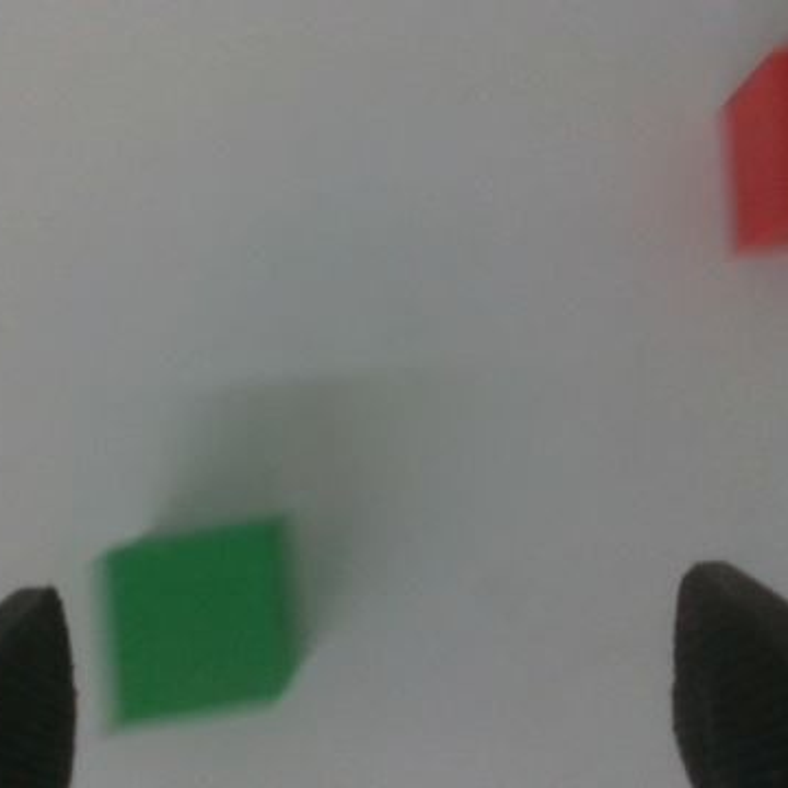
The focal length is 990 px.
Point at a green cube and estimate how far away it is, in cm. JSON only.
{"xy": [193, 583], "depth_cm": 28.5}
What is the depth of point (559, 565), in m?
0.328
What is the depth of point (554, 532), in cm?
32.9
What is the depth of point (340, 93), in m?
0.346
